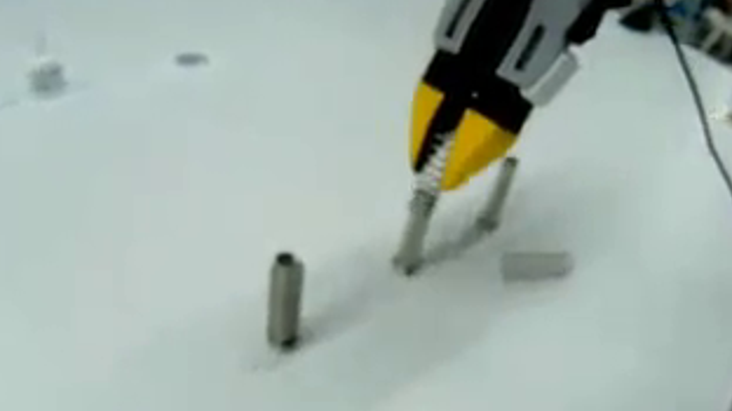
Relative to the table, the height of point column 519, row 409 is zero centimetres.
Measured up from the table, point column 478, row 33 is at fifteen centimetres.
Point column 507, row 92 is thirteen centimetres above the table.
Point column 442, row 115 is ten centimetres above the table.
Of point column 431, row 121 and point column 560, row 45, point column 560, row 45 is higher.
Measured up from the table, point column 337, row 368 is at zero centimetres.
